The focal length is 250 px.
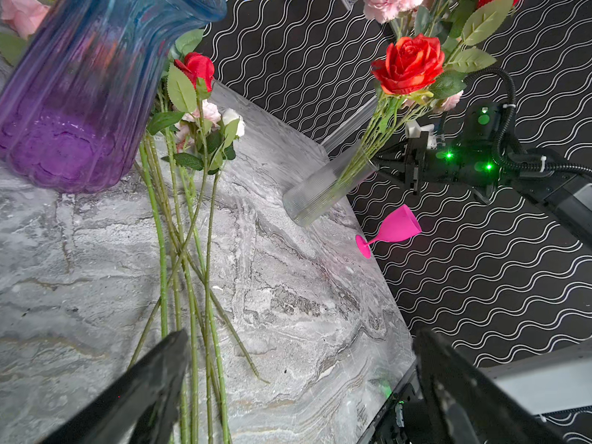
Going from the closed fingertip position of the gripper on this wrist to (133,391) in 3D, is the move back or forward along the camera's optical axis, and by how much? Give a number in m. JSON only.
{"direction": "back", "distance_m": 0.030}

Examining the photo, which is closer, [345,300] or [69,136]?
[69,136]

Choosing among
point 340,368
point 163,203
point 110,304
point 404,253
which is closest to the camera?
point 110,304

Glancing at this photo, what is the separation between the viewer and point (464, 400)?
0.070 metres

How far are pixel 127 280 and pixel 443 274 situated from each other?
74.9cm

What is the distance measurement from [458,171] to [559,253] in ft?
1.281

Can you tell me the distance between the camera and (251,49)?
0.590 metres

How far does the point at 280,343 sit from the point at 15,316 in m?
0.267

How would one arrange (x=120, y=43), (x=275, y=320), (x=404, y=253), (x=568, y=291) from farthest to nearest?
(x=404, y=253)
(x=568, y=291)
(x=275, y=320)
(x=120, y=43)

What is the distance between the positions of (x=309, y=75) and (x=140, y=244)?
0.637 meters

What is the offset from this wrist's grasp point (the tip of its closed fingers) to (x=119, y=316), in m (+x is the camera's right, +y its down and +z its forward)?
(-0.166, 0.036, 0.144)

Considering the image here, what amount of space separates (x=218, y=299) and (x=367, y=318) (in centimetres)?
38.2

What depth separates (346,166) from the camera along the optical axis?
0.466m

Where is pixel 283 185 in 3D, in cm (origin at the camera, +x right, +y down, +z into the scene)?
(-2.8, -8.1, 57.9)

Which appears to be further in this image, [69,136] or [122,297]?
[122,297]

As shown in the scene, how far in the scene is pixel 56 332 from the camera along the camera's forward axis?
0.207 m

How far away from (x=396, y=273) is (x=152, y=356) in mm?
815

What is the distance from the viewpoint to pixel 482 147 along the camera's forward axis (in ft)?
1.271

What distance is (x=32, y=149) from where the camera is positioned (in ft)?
0.689

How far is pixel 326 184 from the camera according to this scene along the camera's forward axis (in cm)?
48.6

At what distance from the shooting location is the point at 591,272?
519mm

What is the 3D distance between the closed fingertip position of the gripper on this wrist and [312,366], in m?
0.332

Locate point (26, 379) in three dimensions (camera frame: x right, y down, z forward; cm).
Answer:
(-18.8, 10.3, 18.6)

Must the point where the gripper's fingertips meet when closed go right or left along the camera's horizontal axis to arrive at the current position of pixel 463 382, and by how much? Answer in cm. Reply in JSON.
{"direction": "right", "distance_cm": 4.6}

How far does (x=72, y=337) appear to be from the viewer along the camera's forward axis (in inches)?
8.36

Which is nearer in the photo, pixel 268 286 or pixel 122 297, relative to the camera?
pixel 122 297

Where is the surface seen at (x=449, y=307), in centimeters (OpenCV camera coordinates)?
(43.2, 22.1, 69.5)
